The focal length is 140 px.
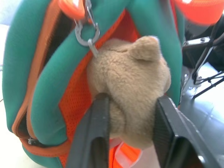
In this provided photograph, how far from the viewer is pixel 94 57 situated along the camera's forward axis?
83 mm

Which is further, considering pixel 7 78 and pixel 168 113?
pixel 7 78

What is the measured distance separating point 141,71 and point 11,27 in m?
0.082

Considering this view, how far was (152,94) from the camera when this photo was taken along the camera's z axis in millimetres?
77

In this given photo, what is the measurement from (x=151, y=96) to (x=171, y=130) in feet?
0.071

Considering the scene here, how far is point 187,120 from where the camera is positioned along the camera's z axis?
66mm

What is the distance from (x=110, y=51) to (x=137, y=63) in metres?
0.018

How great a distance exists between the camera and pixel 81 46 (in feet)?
0.264

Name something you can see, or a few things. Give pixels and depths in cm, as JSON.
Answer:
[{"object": "tan plush toy", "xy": [131, 87], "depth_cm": 7.7}]

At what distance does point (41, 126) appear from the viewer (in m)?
0.093

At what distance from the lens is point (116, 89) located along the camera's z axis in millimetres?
79

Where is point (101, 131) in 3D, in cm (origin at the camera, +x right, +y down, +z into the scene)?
(-0.5, 2.0, 6.1)

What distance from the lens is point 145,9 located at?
9.0 centimetres

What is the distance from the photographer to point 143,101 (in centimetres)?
7.6

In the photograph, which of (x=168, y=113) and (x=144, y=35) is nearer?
(x=168, y=113)

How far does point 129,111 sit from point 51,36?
6.4cm

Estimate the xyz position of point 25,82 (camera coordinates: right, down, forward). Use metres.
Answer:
(-0.063, -0.002, 0.099)
